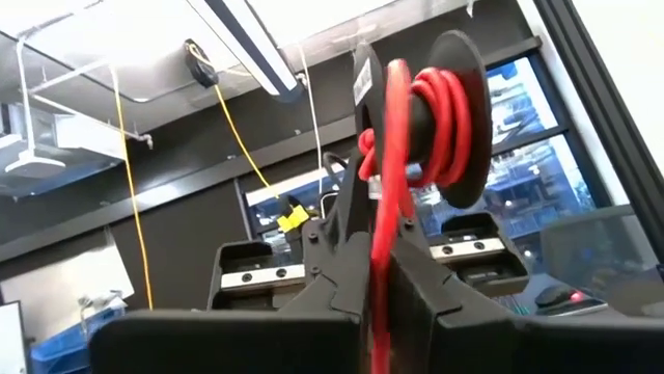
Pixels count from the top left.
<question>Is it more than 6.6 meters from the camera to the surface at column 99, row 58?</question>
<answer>Nope.</answer>
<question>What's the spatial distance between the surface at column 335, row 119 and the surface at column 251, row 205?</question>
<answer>Roughly 126.2 centimeters.</answer>
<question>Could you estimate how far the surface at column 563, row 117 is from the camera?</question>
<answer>Roughly 319.9 centimeters.</answer>
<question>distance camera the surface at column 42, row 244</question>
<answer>Roughly 369.6 centimeters.</answer>
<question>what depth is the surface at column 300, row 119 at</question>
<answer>Roughly 357.3 centimeters.</answer>
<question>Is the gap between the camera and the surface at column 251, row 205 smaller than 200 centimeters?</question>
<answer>Nope.</answer>
